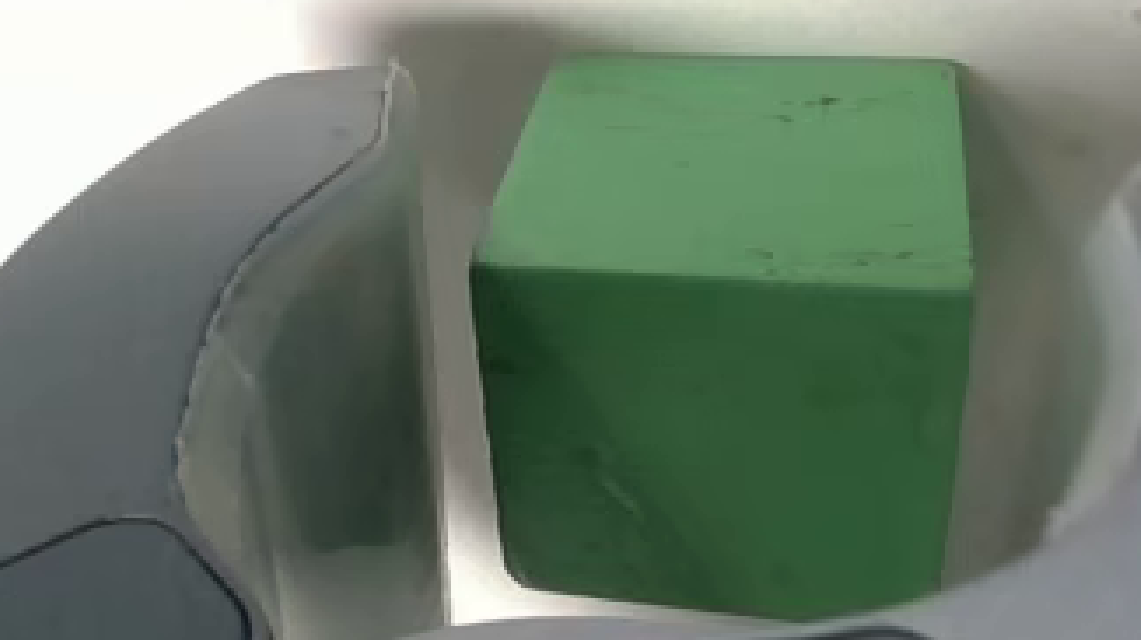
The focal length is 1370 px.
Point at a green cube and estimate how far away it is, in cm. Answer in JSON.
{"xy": [726, 257], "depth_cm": 10.9}
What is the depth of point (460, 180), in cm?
15.8
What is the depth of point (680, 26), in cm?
14.0
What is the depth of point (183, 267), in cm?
9.3
